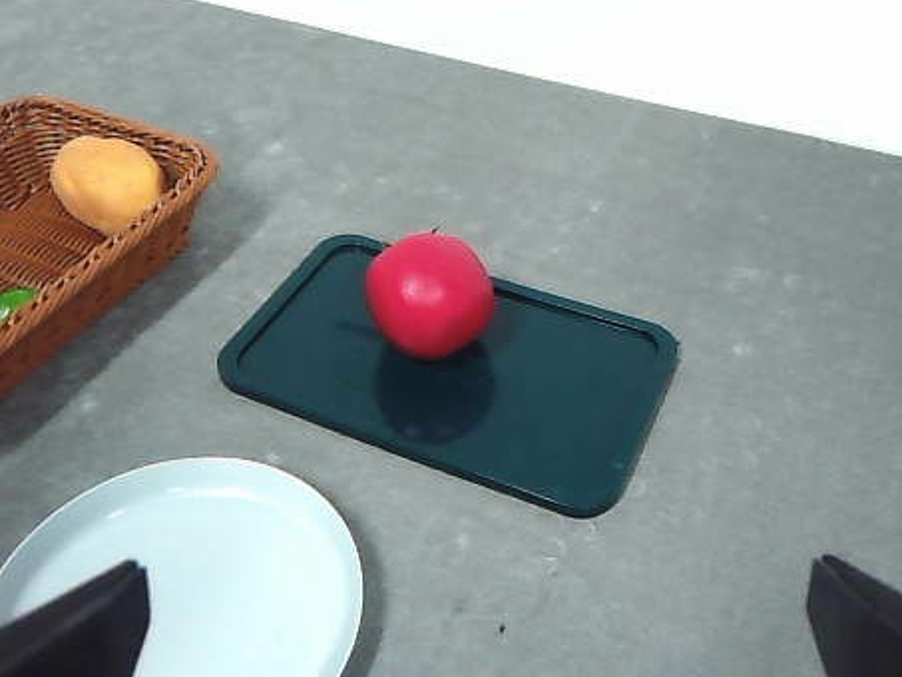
lateral move to align with the dark tray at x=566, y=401	right 2.2 inches
the tomato lateral offset from the fingertips	left 1.0 inches
fingertip move to the pale grey plate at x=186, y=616	left 5.7 inches, down 8.0 inches, forward 10.7 inches
the dark tray ahead of fingertips along the approach axis	15.9 inches
